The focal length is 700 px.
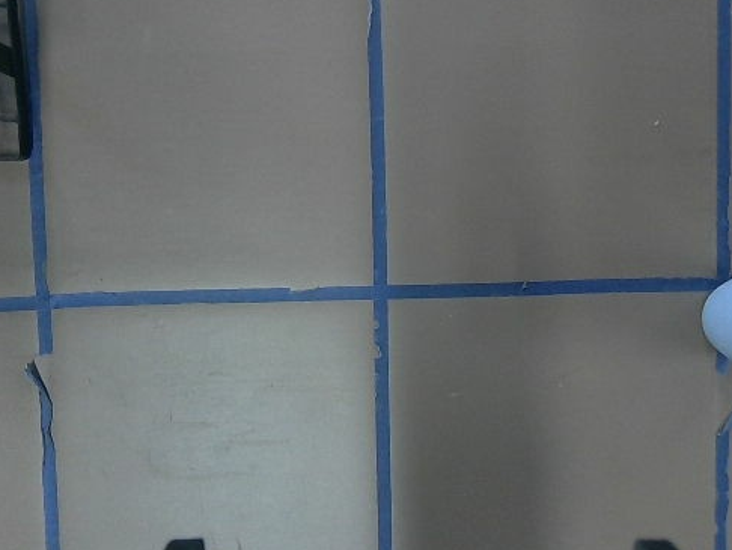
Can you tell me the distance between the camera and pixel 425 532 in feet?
1.618

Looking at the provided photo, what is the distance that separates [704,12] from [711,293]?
0.194 metres

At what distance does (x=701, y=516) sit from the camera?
0.492 m

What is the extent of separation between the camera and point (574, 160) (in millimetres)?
492

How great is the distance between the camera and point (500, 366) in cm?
49.3

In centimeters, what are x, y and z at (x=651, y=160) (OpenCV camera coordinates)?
(19.9, -7.9, 49.2)

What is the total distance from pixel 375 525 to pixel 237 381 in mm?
143

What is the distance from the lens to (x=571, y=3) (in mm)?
492

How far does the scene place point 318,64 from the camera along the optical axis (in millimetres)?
493

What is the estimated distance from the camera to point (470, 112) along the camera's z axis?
1.615 ft

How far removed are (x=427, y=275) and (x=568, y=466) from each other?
169 mm

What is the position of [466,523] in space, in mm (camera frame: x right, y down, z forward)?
(72, 178, 493)

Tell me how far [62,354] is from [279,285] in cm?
16.3

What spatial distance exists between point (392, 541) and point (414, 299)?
17.5 centimetres

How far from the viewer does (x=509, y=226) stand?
0.493 m

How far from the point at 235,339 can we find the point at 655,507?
0.322 metres

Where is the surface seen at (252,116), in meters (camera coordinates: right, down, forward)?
(-0.080, -0.110, 0.493)

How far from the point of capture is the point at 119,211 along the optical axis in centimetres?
49.4
